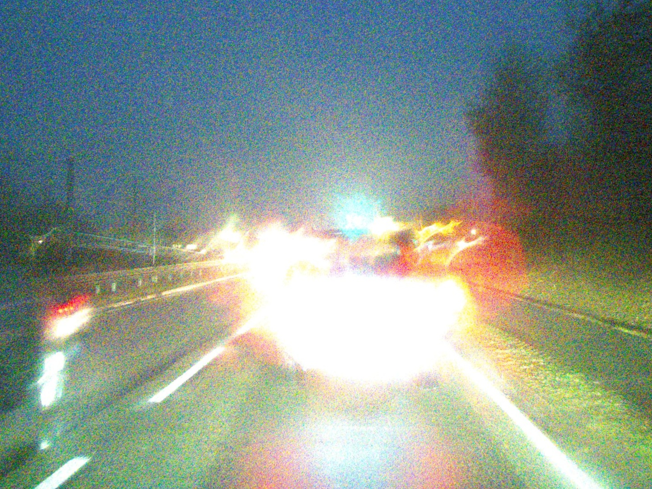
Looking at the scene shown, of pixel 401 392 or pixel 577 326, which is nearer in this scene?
pixel 401 392

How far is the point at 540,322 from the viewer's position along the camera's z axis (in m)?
14.6

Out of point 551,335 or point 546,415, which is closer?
point 546,415

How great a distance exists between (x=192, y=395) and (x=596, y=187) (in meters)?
20.8

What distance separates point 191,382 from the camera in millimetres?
8493

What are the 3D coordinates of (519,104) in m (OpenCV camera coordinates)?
(9.33, -6.43, 34.84)

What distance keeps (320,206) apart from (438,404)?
87.3 inches

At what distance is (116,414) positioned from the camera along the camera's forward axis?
6878 mm

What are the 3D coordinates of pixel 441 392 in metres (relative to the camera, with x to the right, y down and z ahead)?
(1.23, 1.50, 7.71)

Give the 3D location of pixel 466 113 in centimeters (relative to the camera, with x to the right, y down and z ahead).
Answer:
(693, -617, 3571)

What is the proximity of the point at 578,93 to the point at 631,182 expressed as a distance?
3.65m

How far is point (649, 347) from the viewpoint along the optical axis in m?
10.6

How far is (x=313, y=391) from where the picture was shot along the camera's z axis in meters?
7.66

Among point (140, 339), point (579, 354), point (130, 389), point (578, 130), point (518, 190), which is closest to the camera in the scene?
point (130, 389)

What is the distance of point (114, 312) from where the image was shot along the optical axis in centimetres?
1725

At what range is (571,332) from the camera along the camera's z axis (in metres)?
12.6

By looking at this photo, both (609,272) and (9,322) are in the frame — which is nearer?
(9,322)

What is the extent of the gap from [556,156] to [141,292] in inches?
742

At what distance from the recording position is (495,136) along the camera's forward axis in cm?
3521

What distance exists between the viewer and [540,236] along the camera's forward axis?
3344 centimetres

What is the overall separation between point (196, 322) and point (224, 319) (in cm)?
128

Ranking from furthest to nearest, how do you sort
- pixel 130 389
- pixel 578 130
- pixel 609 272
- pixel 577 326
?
1. pixel 578 130
2. pixel 609 272
3. pixel 577 326
4. pixel 130 389

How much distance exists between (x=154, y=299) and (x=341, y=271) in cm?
1554
